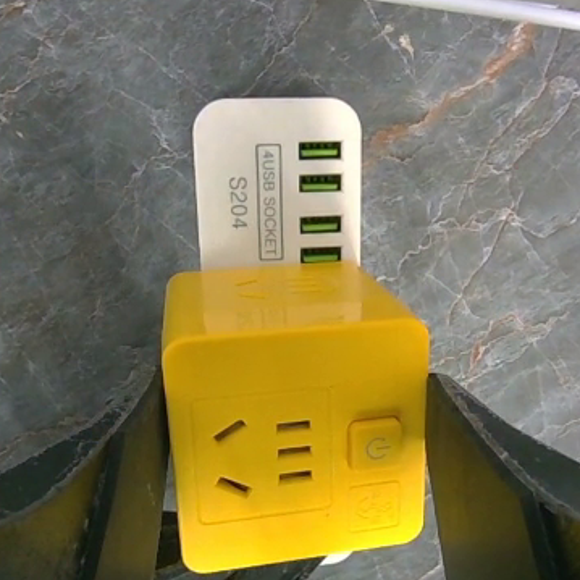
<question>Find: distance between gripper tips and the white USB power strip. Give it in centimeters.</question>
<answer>7</answer>
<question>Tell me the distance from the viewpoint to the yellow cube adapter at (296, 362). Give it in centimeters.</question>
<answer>14</answer>
